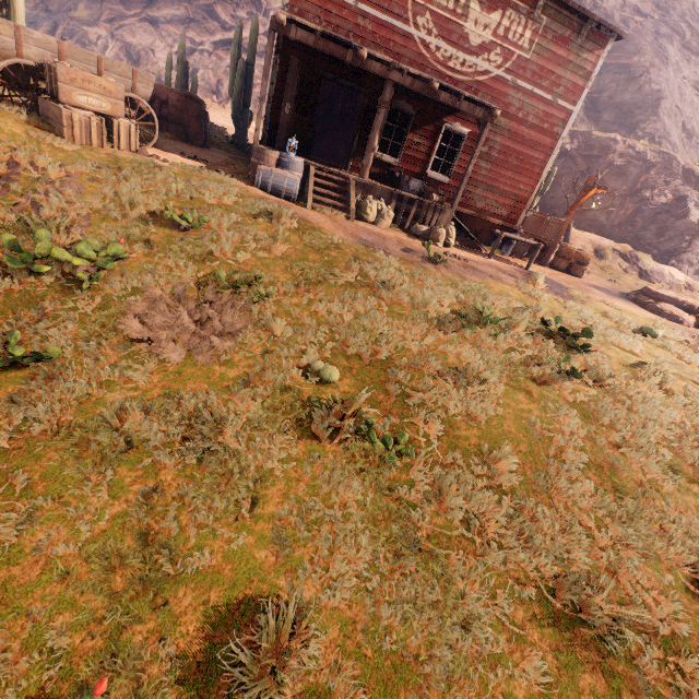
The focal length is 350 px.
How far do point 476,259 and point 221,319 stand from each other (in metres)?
8.70

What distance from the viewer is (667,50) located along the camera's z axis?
110 feet

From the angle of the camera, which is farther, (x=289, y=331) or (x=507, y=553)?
(x=289, y=331)

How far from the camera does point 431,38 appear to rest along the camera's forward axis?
407 inches

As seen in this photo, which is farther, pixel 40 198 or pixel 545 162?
pixel 545 162

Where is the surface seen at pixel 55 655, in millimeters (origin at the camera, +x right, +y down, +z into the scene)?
(-1753, 1825, 2082)

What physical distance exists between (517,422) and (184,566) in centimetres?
393

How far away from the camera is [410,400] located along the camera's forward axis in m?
4.27

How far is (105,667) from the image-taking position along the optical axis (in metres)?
2.10

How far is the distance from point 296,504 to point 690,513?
14.6ft

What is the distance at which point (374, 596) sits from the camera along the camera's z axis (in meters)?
2.72

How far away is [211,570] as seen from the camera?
2.61m

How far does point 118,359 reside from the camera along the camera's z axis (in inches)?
153

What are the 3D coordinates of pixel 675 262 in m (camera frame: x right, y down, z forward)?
(20.67, -5.50, 22.16)

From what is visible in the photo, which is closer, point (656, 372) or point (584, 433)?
point (584, 433)

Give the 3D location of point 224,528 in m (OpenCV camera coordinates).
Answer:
(-1.02, 1.45, 2.84)

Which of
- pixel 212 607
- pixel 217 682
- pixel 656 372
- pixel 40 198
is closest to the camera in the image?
pixel 217 682

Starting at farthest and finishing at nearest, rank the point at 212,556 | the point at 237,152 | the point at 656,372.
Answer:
the point at 237,152
the point at 656,372
the point at 212,556

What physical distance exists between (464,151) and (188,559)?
13.7 m

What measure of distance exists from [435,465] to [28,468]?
11.8 feet

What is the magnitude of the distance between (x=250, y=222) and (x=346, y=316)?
9.26 ft

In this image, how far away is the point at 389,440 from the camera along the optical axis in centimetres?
362

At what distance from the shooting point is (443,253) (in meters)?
9.62
